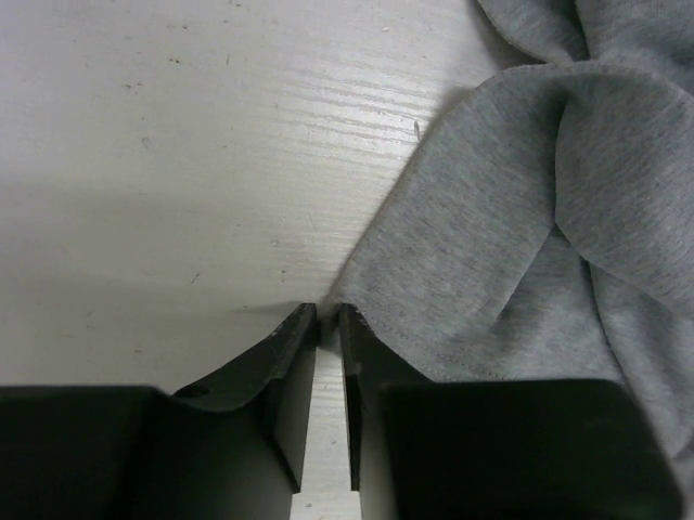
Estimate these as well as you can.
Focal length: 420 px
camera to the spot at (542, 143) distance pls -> 15.4 centimeters
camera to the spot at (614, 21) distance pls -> 13.8 centimeters
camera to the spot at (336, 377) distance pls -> 16.2 centimeters
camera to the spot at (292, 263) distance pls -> 14.9 centimeters
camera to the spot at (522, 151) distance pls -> 15.4 centimeters
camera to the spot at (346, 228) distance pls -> 15.1 centimeters
